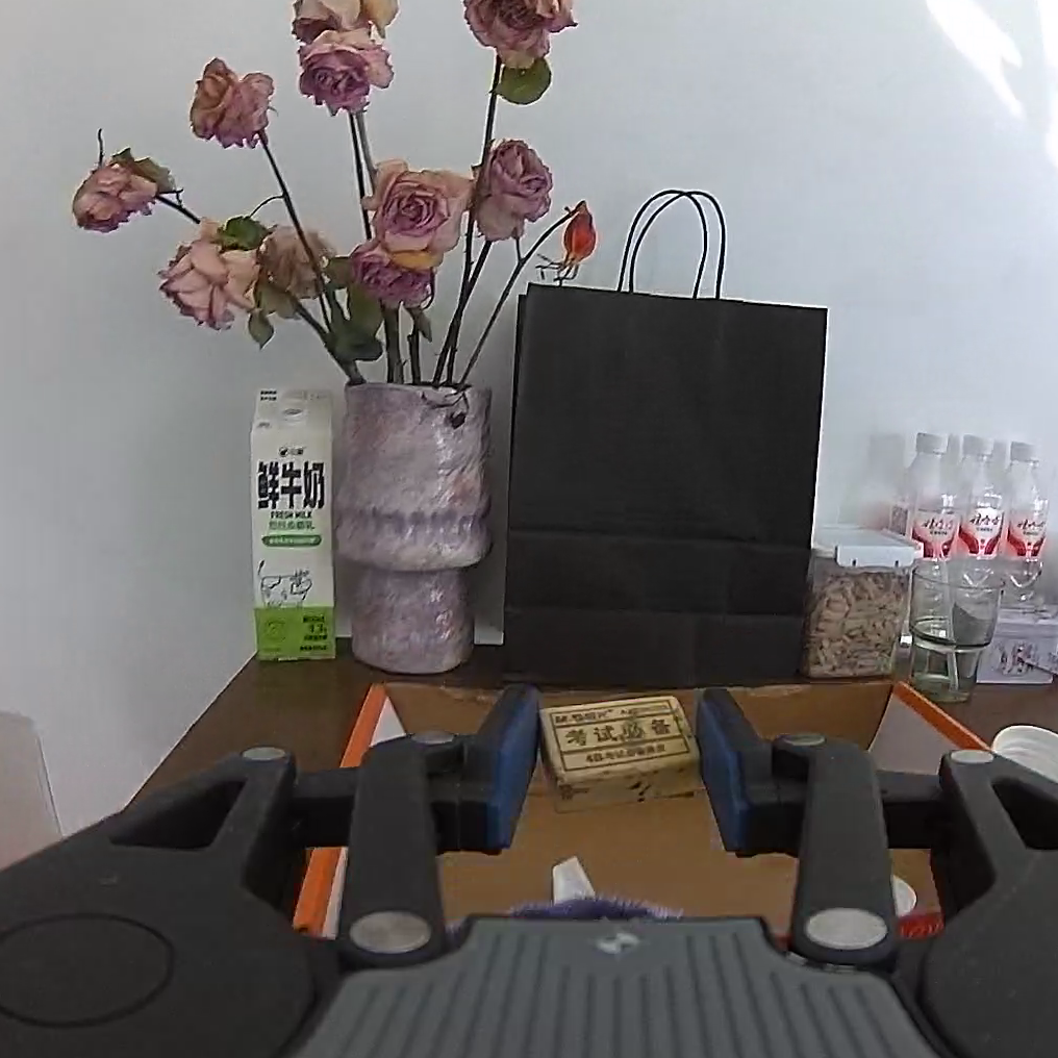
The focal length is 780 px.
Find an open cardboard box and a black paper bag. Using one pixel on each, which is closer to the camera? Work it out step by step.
Open cardboard box: at (911, 715), depth ≈ 45.7 cm
Black paper bag: at (664, 482), depth ≈ 64.2 cm
Depths: 45.7 < 64.2
Answer: open cardboard box
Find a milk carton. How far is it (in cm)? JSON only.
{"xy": [293, 534], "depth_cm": 62.3}
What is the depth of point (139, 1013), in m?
0.042
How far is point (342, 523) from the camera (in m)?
0.627
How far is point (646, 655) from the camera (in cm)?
65.6
